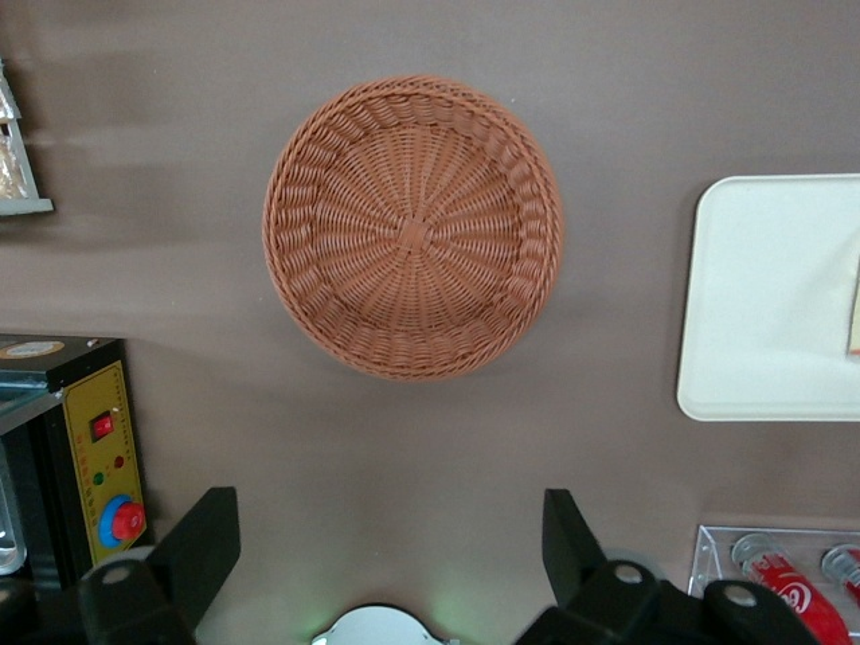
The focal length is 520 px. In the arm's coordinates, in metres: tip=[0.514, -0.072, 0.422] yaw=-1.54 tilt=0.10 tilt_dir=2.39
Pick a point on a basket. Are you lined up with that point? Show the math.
Basket: pixel (413, 225)
Spot straight below the gripper: (448, 287)
Error right in the picture ≈ -0.036 m
Error up in the picture ≈ 0.066 m
Picture right, in the arm's axes = (cos(yaw), sin(yaw)) = (cos(-1.54), sin(-1.54)) = (0.031, -1.000)
Picture up, in the arm's axes = (-sin(yaw), cos(yaw)) = (1.000, 0.031)
Move = error right × picture right + error up × picture up = -0.036 × (0.031, -1.000) + 0.066 × (1.000, 0.031) = (0.065, 0.038) m
Goal = tip + move = (0.514, -0.072) + (0.065, 0.038) = (0.579, -0.034) m
Length of the move = √(0.065² + 0.038²) = 0.075 m
Lined up (within 0.02 m)? 0.075 ≥ 0.02, so no
